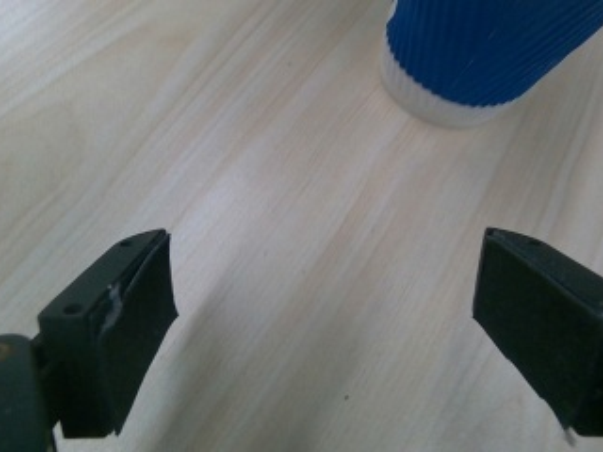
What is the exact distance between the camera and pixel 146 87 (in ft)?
0.507

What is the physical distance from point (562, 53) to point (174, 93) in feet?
0.435

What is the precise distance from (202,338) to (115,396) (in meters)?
0.057

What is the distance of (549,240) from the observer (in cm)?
15.3

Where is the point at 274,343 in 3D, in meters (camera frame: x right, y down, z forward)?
(-0.009, 0.037, 0.127)

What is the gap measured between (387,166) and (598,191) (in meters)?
0.085

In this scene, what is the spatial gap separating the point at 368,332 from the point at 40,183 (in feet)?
0.396

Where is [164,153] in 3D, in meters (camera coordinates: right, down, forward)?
(-0.049, -0.026, 0.145)

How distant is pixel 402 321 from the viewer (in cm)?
13.5

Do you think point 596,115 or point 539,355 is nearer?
point 539,355

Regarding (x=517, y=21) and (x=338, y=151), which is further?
(x=338, y=151)

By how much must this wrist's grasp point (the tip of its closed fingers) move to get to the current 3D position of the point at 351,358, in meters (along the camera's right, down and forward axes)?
(0.011, 0.034, 0.015)

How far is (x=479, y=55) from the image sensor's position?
13.0 centimetres

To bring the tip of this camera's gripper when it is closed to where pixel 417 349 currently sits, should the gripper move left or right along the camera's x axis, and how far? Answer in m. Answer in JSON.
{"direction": "right", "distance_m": 0.032}

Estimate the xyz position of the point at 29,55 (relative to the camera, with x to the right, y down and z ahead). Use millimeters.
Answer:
(-105, -66, 153)

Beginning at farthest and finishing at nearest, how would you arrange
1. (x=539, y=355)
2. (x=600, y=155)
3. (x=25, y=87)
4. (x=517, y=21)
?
1. (x=600, y=155)
2. (x=25, y=87)
3. (x=517, y=21)
4. (x=539, y=355)

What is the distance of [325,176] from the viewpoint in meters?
0.151

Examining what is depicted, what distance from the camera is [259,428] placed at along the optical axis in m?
0.118

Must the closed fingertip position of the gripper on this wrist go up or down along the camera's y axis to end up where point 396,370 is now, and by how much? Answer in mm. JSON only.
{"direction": "down", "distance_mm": 38}

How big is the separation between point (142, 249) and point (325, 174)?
0.084m

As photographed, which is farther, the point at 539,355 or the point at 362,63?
the point at 362,63

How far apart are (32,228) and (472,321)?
0.485 feet

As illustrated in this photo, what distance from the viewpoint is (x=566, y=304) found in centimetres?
7.0

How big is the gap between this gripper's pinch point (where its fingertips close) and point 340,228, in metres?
0.032

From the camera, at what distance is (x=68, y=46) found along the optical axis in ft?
0.515

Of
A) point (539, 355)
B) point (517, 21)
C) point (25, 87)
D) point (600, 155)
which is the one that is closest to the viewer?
point (539, 355)

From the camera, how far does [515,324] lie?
0.084 m
